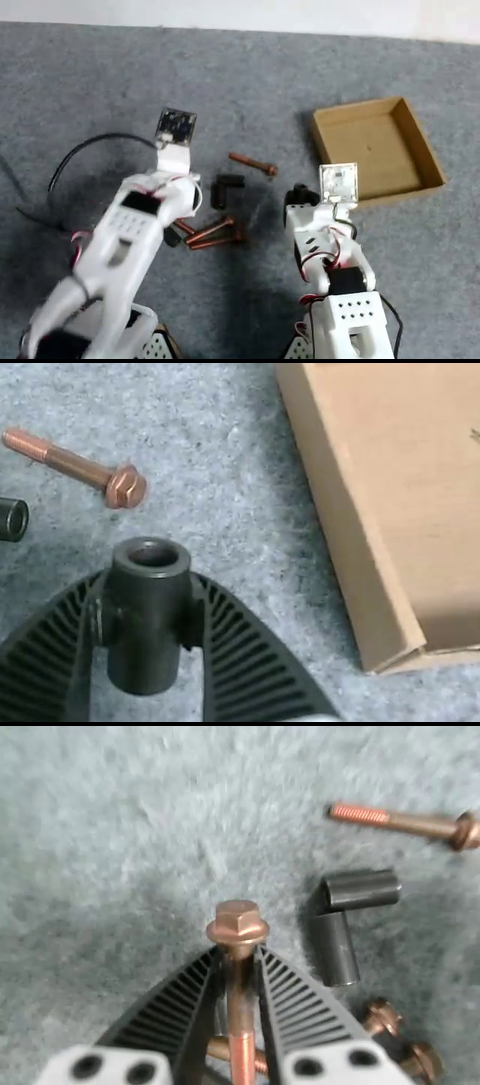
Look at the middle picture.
Operator: the sleeve at (143, 636) broader than 0.04 meters
Yes or no?
Robot: No
Operator: Next: overall length of the sleeve at (143, 636).
Robot: 0.039 meters
Operator: How far into the scene is the sleeve at (143, 636), counting from the camera?
Robot: 0.111 meters
